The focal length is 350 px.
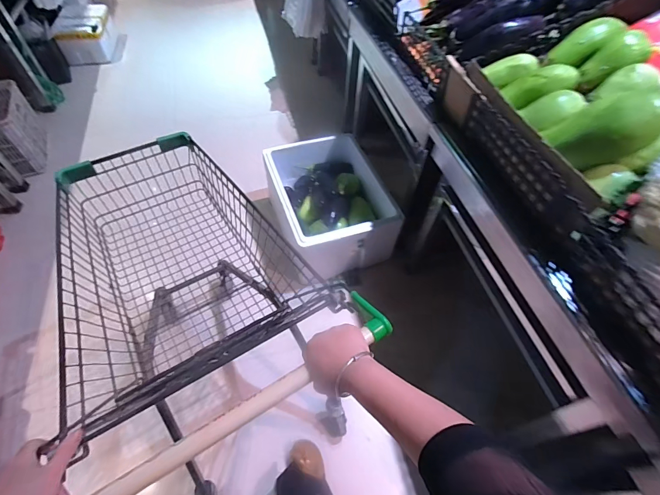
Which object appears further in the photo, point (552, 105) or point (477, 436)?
point (477, 436)

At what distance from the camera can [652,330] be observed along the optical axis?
595mm

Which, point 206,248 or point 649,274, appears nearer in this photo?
point 649,274

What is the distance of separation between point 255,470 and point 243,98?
2.278 metres

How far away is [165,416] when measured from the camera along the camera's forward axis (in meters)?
0.950

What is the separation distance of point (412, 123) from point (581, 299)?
78.3 centimetres

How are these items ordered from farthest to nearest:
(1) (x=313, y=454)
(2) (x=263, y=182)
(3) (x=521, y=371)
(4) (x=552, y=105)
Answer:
(2) (x=263, y=182), (3) (x=521, y=371), (1) (x=313, y=454), (4) (x=552, y=105)

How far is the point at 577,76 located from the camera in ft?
2.855

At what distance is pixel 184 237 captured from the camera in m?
1.126

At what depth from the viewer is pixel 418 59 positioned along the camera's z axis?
117.3 cm

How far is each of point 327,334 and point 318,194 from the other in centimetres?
131.2

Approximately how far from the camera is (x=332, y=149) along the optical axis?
1.739 metres

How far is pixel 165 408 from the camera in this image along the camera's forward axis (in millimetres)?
946

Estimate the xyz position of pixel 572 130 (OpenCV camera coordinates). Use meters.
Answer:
(0.517, -0.250, 0.748)

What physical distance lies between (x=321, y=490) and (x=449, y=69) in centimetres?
124.5

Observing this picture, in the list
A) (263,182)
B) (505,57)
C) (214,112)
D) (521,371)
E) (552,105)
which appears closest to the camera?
(552,105)

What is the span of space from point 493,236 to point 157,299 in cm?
95.7

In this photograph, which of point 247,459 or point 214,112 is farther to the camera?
point 214,112

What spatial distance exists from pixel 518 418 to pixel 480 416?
140 mm

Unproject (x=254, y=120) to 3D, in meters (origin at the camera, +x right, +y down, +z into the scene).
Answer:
(-0.511, -0.858, 2.365)

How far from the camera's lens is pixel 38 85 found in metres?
2.145

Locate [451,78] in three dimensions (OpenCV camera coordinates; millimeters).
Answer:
(351, -486, 1008)

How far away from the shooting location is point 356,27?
1.571 metres
